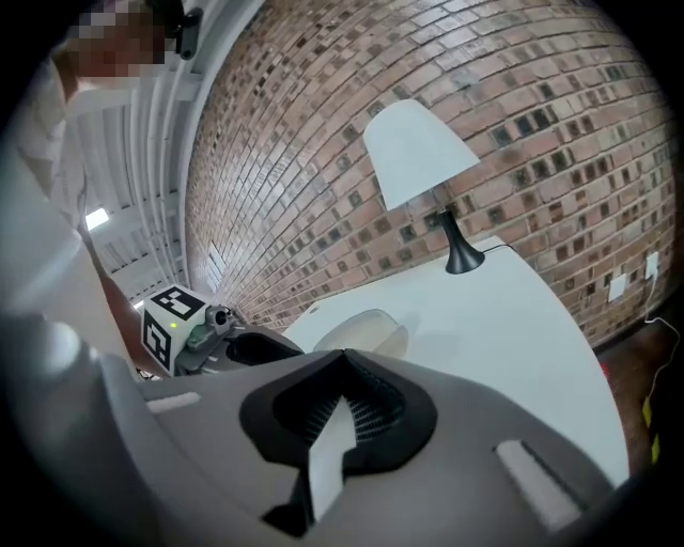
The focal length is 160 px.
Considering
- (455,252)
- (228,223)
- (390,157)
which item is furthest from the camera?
(228,223)

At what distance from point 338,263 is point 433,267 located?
14.21 inches

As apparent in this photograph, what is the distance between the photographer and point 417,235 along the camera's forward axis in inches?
17.95

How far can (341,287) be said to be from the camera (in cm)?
70.3

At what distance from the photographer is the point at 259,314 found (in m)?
1.364

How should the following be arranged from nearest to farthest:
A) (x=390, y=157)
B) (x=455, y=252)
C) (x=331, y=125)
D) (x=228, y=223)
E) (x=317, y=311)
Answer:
(x=390, y=157) → (x=455, y=252) → (x=331, y=125) → (x=317, y=311) → (x=228, y=223)

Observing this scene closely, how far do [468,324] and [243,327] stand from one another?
1.078 feet

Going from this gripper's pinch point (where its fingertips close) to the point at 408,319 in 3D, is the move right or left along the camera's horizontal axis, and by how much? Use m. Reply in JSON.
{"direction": "right", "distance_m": 0.136}

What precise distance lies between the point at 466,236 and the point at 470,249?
0.111 meters

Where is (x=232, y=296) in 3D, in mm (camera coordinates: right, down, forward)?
(-1236, 287, 1583)

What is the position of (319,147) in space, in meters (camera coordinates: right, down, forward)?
(-0.084, -0.421, 0.472)

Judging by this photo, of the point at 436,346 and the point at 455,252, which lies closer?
the point at 436,346

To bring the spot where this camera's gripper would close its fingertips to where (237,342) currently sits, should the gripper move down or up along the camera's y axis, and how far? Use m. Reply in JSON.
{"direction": "down", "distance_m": 0.038}

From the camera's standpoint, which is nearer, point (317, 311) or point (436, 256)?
point (436, 256)

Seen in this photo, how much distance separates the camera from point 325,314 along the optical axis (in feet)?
1.922

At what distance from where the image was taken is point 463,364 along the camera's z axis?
15.1cm

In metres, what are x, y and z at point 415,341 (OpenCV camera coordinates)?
(0.117, 0.116, 0.239)

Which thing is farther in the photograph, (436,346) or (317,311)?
(317,311)

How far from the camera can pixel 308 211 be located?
610 mm

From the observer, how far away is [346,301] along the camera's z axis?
58.5cm

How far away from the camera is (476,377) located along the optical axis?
0.126 m

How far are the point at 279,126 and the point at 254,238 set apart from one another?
1.995 ft

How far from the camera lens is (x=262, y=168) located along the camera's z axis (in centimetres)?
62.4

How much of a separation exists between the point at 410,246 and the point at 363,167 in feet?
0.931

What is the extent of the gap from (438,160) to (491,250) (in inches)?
9.95

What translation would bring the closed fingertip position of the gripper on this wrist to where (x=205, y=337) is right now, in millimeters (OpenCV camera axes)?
(-148, 22, 35)

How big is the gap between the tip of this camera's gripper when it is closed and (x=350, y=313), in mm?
385
